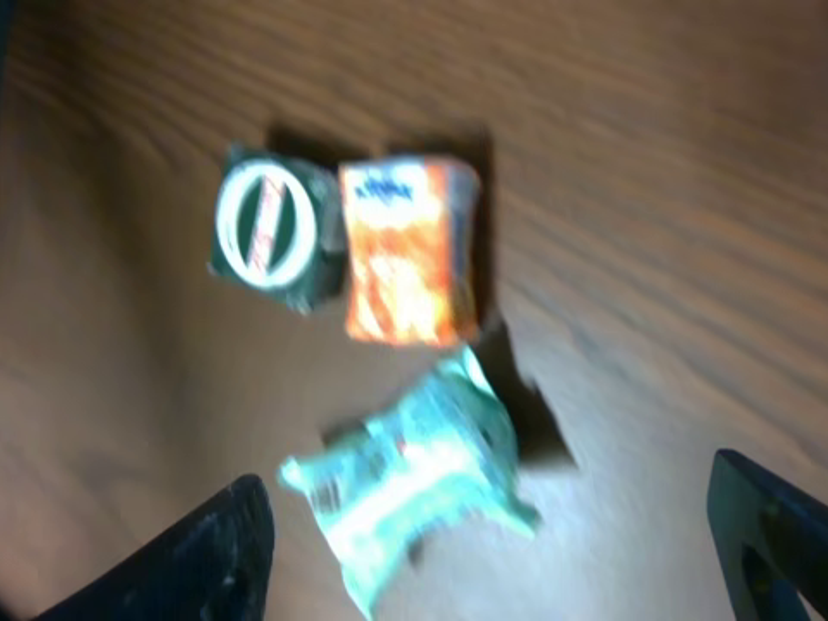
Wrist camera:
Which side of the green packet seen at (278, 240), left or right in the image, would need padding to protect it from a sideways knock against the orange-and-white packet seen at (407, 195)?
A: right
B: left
A: right

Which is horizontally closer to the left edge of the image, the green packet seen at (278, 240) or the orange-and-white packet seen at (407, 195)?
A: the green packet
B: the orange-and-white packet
A: the green packet

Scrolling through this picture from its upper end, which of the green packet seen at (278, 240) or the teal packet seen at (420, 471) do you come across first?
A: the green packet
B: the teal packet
A: the green packet

